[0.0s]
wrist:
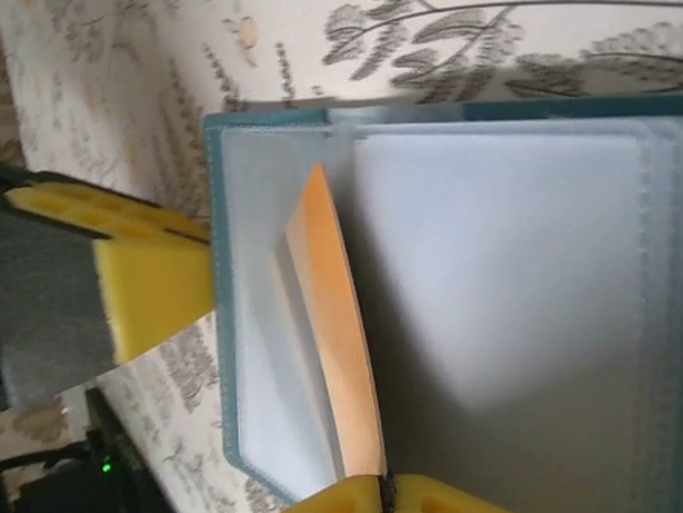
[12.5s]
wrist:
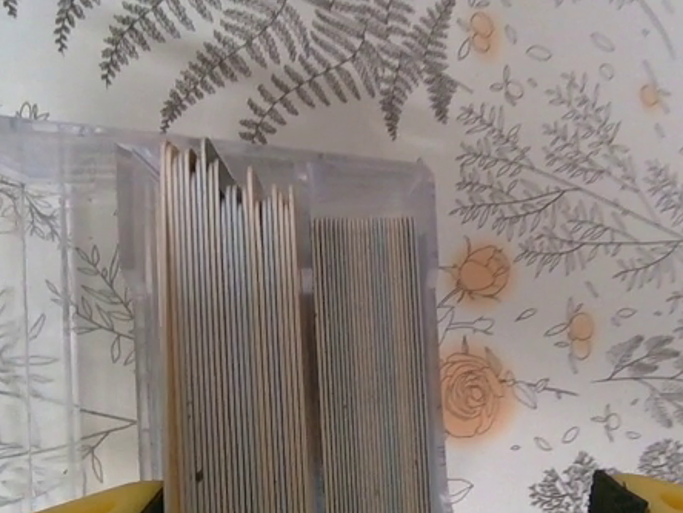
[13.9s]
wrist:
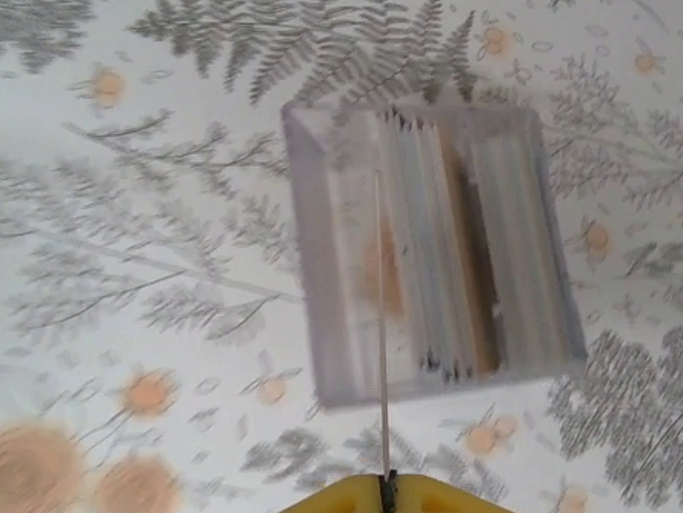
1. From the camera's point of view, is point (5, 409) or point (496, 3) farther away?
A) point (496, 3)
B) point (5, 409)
A
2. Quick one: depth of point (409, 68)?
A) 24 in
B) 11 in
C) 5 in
B
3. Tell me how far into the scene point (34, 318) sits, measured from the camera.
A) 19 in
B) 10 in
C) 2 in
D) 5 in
B
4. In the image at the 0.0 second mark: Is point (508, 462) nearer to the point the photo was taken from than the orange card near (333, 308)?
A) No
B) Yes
B
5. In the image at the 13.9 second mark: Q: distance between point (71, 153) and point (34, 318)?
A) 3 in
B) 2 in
A
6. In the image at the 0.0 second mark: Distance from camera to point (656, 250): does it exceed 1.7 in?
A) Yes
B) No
A
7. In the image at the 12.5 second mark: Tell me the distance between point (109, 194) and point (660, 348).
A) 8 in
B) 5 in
A
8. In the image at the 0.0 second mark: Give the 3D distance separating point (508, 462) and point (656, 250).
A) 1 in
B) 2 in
B
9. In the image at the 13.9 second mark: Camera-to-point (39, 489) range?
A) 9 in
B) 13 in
A
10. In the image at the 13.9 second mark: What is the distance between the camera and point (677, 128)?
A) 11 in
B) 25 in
A
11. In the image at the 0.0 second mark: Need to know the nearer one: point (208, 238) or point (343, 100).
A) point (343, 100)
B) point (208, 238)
A
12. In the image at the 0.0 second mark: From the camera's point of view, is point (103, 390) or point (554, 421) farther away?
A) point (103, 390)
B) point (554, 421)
A
